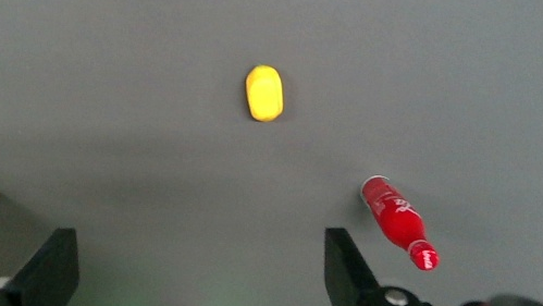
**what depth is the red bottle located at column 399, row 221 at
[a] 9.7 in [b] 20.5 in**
b

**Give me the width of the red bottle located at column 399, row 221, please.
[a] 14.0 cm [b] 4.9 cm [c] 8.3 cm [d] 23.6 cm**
b

